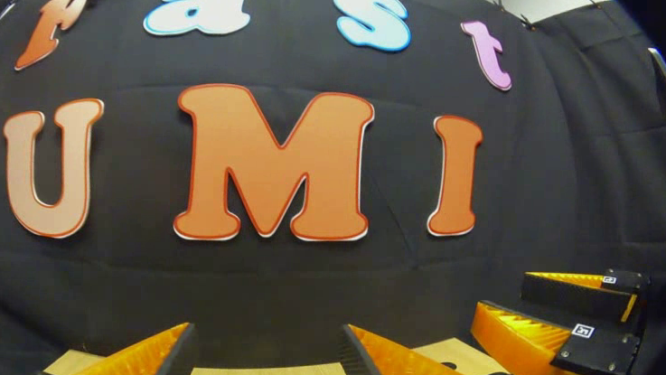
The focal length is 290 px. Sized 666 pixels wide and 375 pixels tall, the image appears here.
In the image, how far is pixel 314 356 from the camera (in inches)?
23.72

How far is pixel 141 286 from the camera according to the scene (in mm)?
473

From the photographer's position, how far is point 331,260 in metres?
0.594

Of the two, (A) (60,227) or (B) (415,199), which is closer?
(A) (60,227)

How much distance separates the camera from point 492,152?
75.3cm

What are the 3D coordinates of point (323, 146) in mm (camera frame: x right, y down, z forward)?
(-17, -90, 558)

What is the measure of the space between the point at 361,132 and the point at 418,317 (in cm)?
56.3

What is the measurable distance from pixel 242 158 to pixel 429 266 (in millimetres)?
539

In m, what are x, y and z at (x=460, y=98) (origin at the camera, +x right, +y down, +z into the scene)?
(0.361, -0.279, 0.712)

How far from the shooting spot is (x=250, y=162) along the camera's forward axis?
52.9cm

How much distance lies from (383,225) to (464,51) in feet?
2.113

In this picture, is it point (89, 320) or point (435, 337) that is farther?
point (435, 337)

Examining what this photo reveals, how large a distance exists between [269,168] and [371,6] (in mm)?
547

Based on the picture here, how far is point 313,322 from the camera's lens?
589 millimetres

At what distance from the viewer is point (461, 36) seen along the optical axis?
2.391 feet

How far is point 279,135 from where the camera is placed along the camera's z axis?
0.554 meters

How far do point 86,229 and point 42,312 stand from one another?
331mm

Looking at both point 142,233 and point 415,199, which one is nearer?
point 142,233

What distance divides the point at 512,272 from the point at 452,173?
0.513 m

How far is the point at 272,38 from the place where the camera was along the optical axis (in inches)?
22.20

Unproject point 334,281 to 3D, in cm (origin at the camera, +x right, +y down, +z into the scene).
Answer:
(1.0, 22.9, 59.6)
